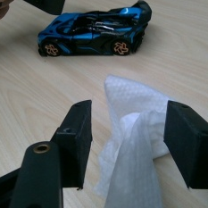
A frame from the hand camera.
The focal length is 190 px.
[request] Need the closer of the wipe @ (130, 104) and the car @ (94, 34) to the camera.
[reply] wipe
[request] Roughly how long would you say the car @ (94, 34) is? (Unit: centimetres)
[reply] 13.6
